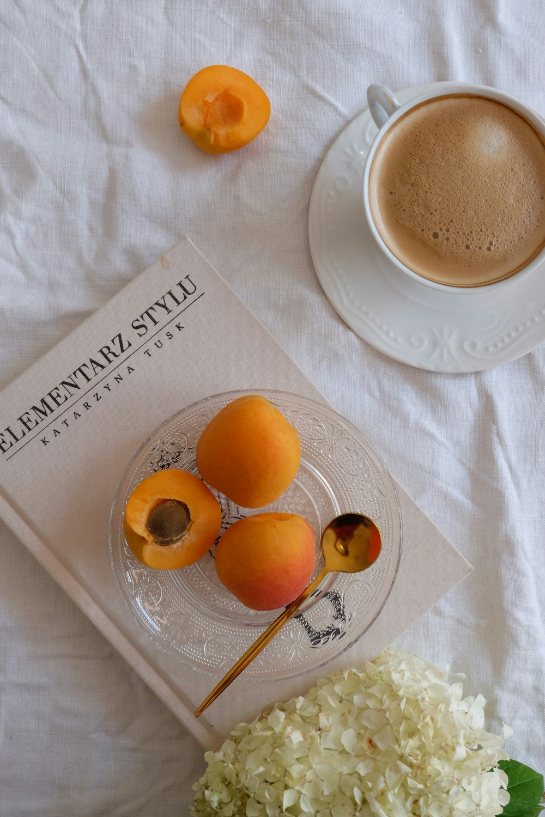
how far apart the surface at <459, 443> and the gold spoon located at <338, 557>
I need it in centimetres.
10.1 cm.

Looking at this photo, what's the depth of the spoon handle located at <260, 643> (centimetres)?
46.6 cm.

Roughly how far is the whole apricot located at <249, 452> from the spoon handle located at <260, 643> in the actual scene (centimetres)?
11.1 cm.

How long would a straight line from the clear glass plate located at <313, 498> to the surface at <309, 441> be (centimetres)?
3.1 cm.

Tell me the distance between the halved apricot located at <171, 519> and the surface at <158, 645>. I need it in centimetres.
8.6 cm.

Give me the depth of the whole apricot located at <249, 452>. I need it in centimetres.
42.3 cm.

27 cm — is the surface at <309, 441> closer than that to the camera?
Nope.

